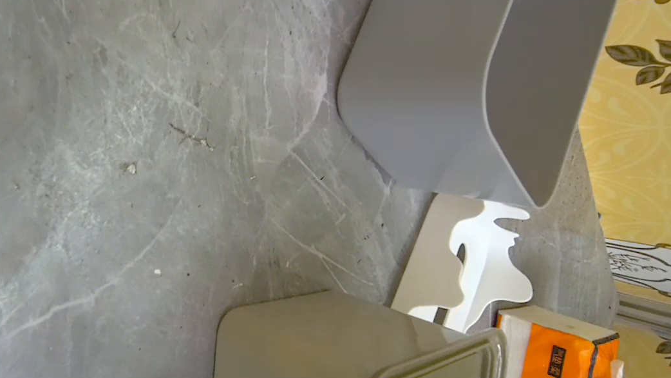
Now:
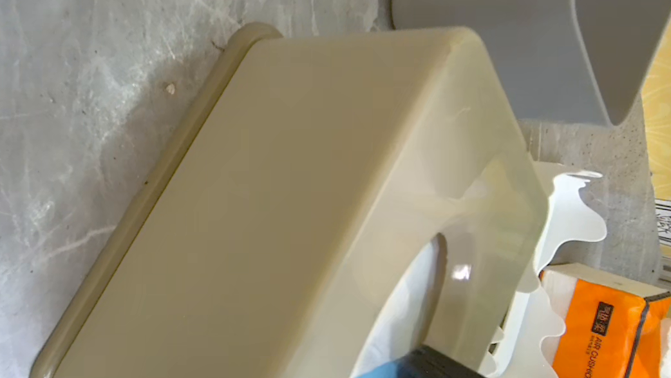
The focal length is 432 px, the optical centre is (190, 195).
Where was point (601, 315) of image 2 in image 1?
[555, 358]
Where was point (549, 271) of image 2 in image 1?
[506, 316]
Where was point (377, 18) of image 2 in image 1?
[326, 93]
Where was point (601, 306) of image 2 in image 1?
[555, 349]
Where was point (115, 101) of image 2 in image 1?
[78, 183]
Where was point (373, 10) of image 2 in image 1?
[322, 86]
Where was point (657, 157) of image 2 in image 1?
[604, 200]
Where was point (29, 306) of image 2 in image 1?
out of view
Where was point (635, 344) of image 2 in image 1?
out of view
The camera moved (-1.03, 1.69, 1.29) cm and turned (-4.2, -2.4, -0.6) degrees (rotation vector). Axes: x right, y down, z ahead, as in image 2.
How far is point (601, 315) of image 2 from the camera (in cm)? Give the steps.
In image 1: (555, 358)
Lens distortion: small, but non-square pixels can throw off triangulation
Depth by eye ≈ 38.1 cm
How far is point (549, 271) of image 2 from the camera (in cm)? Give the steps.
In image 1: (506, 316)
Lens distortion: small, but non-square pixels can throw off triangulation
Depth by eye ≈ 41.3 cm
